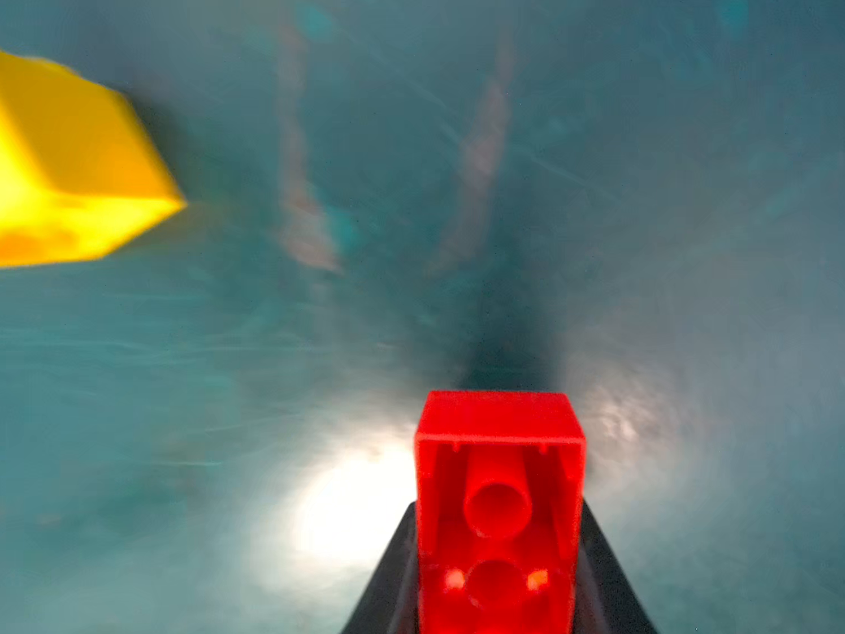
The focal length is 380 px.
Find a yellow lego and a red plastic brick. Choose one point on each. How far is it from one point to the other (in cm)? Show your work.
Yellow lego: at (52, 181), depth ≈ 7.0 cm
Red plastic brick: at (512, 548), depth ≈ 7.3 cm
Offset in the image plane ≈ 10.7 cm
Depth offset = 7.3 - 7.0 = 0.3 cm
Total distance = √(offset in the image plane² + depth offset²) = √(10.7² + 0.3²) = 10.7 cm
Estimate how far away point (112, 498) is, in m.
0.114
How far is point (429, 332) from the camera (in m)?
0.103
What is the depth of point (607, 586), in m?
0.066
